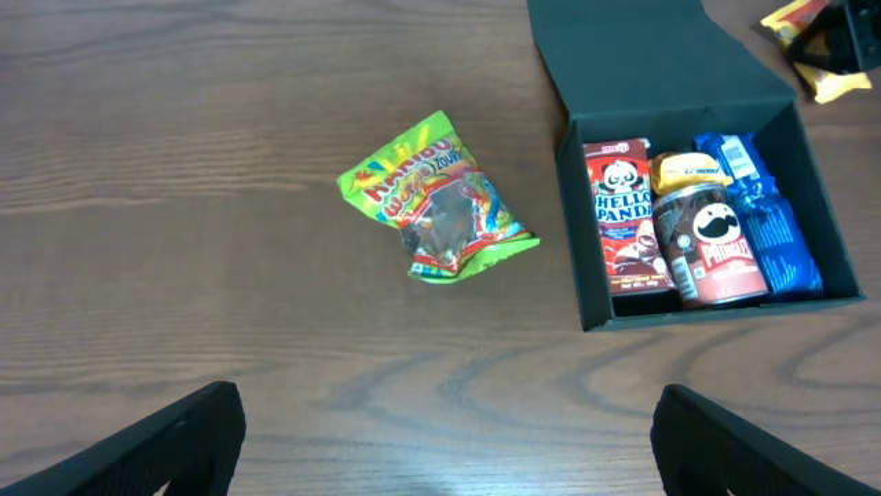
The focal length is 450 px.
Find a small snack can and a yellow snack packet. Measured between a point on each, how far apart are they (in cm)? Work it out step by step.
Small snack can: at (705, 245), depth ≈ 36.8 cm
Yellow snack packet: at (680, 170), depth ≈ 39.9 cm
Offset across the image ≈ 6.8 cm
Depth offset = 39.9 - 36.8 = 3.1 cm
Distance = sqrt(offset across the image^2 + depth offset^2) = sqrt(6.8^2 + 3.1^2) = 7.5 cm
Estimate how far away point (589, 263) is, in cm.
38.9
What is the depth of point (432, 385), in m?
0.415
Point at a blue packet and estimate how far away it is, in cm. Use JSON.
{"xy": [763, 208], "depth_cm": 39.1}
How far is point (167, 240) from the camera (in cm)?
47.4
